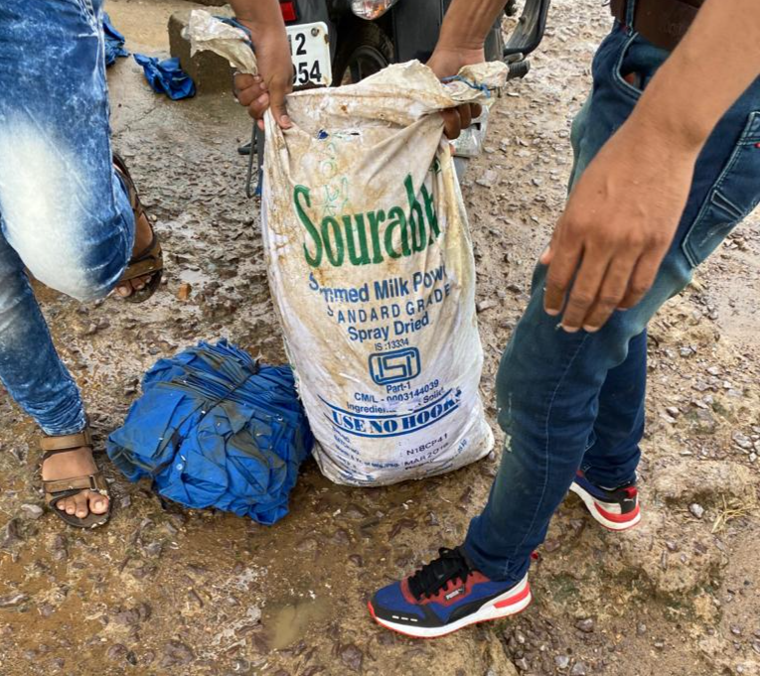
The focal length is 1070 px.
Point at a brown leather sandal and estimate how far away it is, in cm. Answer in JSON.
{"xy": [149, 253], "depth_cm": 188.8}
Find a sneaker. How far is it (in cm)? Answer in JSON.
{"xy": [445, 599], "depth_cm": 158.0}
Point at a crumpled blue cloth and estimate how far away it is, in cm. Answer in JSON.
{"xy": [216, 432], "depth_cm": 166.8}
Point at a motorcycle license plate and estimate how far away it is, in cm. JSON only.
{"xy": [310, 54], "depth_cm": 192.4}
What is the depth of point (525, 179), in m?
2.502
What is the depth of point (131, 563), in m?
1.663
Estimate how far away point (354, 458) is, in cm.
170.0
